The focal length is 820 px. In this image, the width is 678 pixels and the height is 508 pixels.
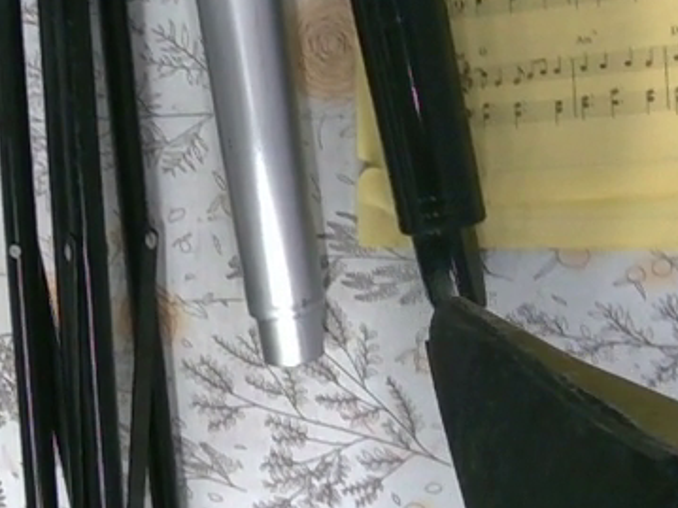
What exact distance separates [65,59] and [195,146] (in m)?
0.07

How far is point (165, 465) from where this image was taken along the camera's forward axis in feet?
1.15

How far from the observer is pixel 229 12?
0.30 m

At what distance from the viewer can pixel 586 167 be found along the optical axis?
316mm

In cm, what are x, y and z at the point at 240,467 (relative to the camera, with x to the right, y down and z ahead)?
(-4.4, 9.3, 36.0)

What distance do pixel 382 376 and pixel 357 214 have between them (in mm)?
67

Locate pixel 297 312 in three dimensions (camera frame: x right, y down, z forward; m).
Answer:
(-0.017, 0.022, 0.319)

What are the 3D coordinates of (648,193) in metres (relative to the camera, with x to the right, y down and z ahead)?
(0.108, -0.022, 0.313)

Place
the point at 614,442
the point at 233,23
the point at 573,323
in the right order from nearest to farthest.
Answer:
the point at 614,442, the point at 233,23, the point at 573,323

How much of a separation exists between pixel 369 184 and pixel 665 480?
0.25 metres

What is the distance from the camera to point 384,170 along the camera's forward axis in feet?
1.07

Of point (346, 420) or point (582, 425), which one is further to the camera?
point (346, 420)

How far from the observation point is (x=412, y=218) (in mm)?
304

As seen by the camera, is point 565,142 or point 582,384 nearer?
point 582,384

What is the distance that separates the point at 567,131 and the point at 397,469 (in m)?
0.15

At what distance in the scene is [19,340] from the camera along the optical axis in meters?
0.31

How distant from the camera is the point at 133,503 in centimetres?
31.6

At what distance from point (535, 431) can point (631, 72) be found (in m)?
0.23

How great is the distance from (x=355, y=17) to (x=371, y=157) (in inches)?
2.22

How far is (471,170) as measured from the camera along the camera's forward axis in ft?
0.98

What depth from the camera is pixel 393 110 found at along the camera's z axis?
29.8 centimetres

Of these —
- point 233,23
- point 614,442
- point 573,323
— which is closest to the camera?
point 614,442

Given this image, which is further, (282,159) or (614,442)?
(282,159)
